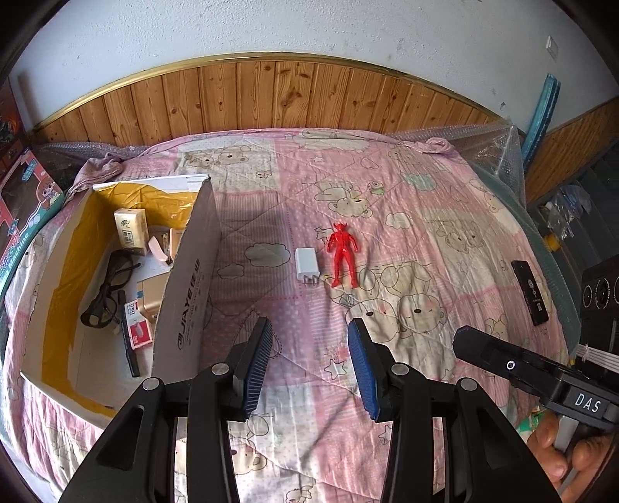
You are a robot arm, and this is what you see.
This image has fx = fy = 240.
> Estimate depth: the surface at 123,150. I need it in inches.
17.7
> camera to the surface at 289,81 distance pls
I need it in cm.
45.0
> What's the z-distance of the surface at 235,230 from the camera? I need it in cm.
37.9
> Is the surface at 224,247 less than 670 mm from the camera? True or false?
true
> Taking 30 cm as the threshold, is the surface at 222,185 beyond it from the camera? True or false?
true
